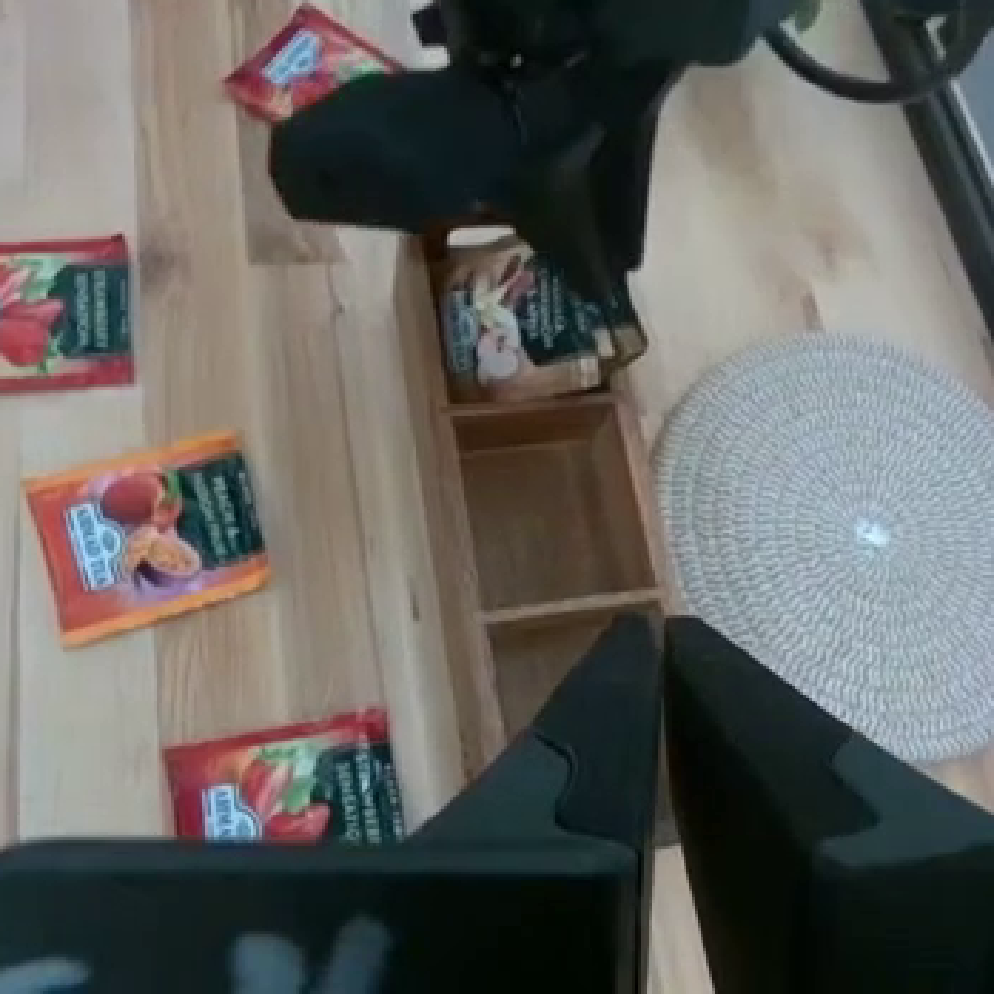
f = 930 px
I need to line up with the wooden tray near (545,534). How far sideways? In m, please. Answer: 0.020 m to the left
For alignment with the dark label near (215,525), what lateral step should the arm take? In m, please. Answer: 0.143 m to the left
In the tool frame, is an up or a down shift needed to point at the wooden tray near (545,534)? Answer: down
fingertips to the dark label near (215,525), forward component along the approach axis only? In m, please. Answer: 0.221 m
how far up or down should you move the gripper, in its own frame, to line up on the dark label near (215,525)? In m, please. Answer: 0.078 m down
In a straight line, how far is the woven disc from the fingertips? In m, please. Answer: 0.318 m
